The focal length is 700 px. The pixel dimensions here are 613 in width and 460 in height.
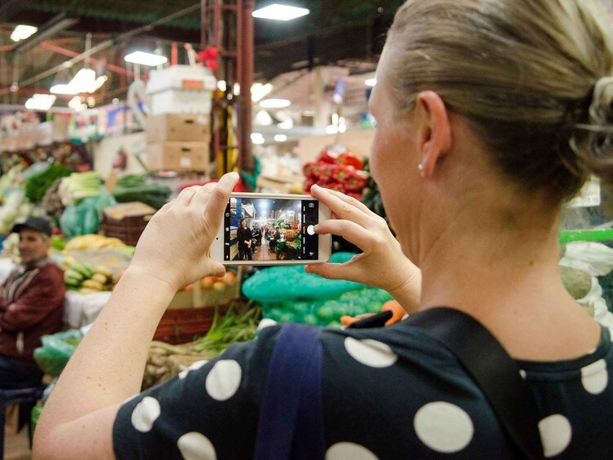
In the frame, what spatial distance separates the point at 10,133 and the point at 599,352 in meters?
9.77

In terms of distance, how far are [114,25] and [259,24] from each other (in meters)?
2.42

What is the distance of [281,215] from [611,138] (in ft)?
2.32

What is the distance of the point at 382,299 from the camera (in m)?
3.18

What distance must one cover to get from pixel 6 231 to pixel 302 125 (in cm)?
1147

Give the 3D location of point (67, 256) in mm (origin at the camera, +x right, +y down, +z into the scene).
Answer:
(-1755, 192, 5120)

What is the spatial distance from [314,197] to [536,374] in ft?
2.00

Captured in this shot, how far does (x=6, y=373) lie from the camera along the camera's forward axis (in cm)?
434

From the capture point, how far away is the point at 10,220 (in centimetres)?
693

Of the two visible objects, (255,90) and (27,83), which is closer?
(255,90)

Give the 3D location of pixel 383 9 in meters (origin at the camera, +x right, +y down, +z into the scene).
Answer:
(1.09, -3.14, 9.99)

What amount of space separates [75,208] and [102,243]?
37.2 inches

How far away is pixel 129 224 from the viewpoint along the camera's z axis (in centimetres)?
525

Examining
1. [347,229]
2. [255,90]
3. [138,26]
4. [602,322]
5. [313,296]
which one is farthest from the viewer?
[255,90]

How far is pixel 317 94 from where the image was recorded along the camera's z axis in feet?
43.1

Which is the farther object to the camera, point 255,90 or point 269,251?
point 255,90

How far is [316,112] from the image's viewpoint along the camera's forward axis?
13.4m

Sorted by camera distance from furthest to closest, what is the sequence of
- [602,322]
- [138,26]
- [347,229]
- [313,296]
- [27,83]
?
[27,83], [138,26], [313,296], [602,322], [347,229]

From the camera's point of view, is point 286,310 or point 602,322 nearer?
point 602,322

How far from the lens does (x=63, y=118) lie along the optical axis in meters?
8.03

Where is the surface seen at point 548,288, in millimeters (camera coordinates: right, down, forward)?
(269, 65, 785)

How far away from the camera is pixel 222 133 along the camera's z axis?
566 centimetres

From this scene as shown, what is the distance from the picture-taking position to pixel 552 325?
0.76 metres
